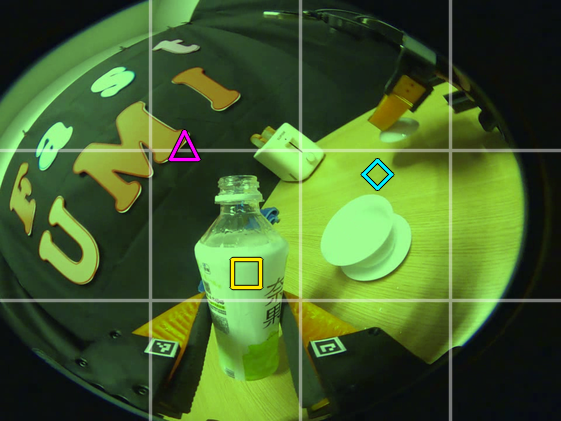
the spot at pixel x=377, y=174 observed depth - 317 mm
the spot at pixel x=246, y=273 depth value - 88 mm
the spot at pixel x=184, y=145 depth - 532 mm
